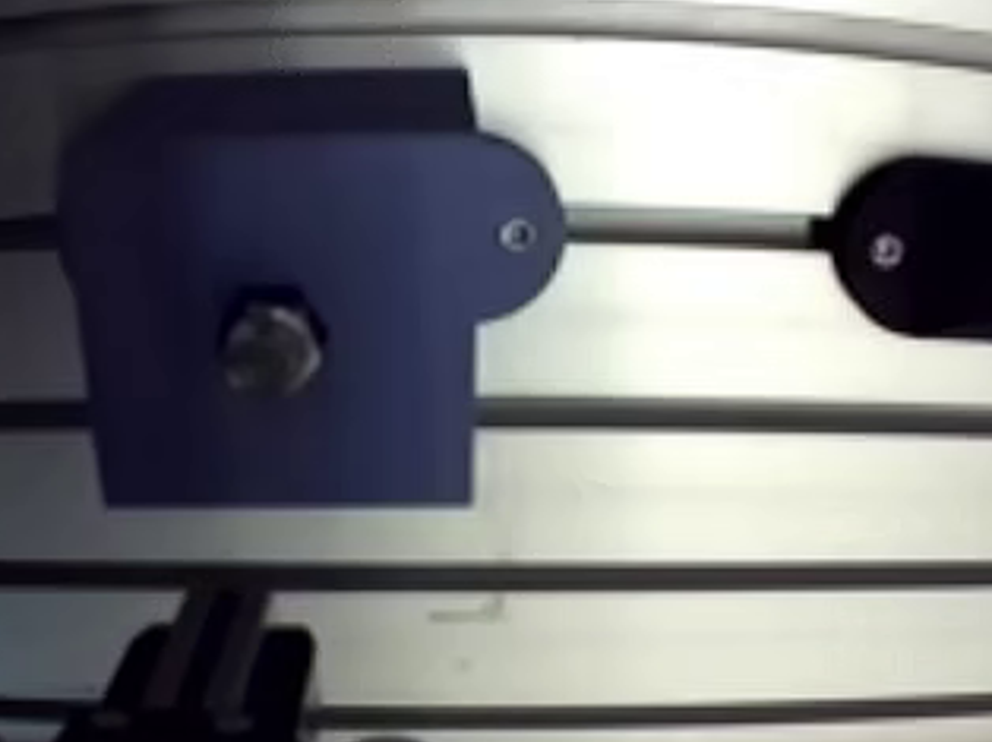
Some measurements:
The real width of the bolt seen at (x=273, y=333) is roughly 1.8 centimetres.
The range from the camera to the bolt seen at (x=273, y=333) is 21.2 centimetres.
